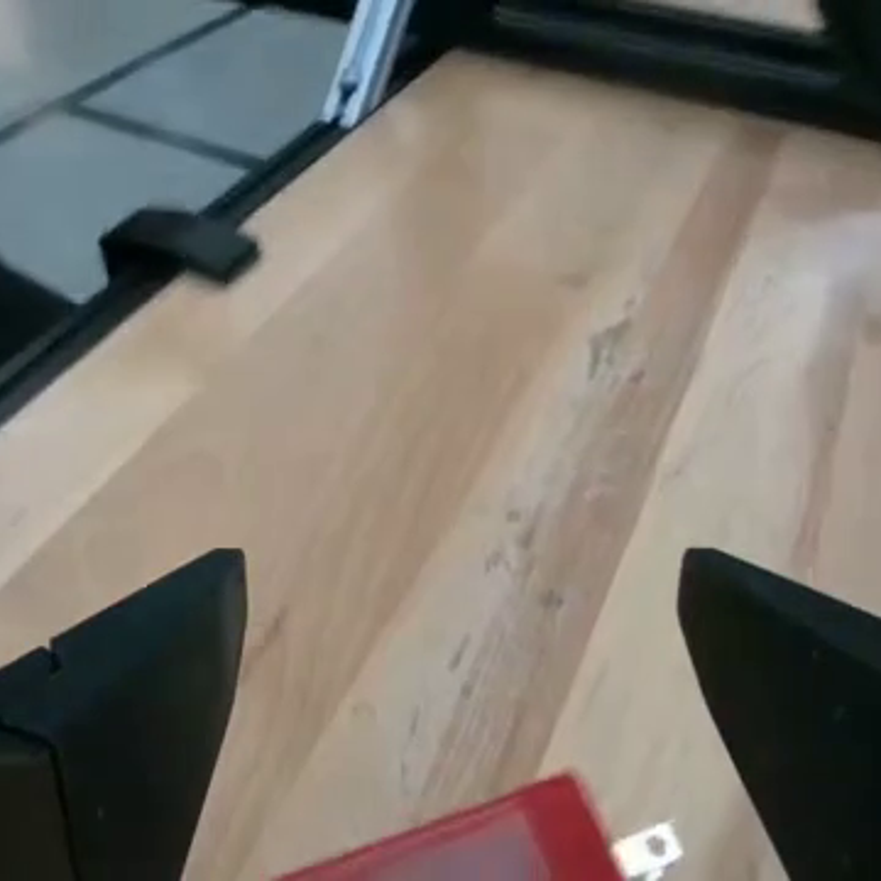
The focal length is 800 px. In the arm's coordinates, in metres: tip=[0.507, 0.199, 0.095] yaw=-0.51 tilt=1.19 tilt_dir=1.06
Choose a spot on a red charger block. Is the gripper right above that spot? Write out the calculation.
Red charger block: at (532, 835)
Spot straight below the gripper: (434, 825)
Error right in the image ≈ 0.013 m
Error up in the image ≈ -0.019 m
Image right, in the arm's axes = (cos(yaw), sin(yaw)) = (cos(-0.51), sin(-0.51)) = (0.873, -0.488)
Image up, in the arm's axes = (-sin(yaw), cos(yaw)) = (0.488, 0.873)
Move = error right · image right + error up · image up = 0.013 · (0.873, -0.488) + (-0.019) · (0.488, 0.873) = (0.002, -0.023) m
Target = tip + move = (0.507, 0.199) + (0.002, -0.023) = (0.509, 0.176) m
Length of the move = √(0.002² + (-0.023)²) = 0.023 m
Lined up (within 0.02 m)? 0.023 ≥ 0.02, so no
